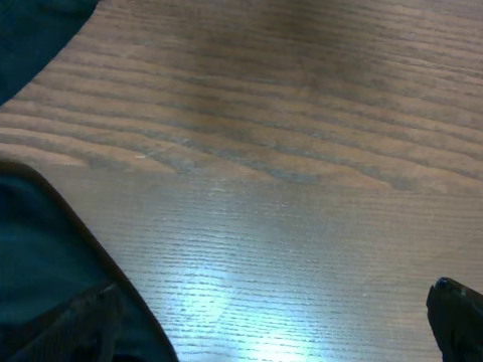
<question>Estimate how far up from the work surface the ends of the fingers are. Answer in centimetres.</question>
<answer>15</answer>
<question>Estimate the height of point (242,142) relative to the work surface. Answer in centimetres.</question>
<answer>0</answer>
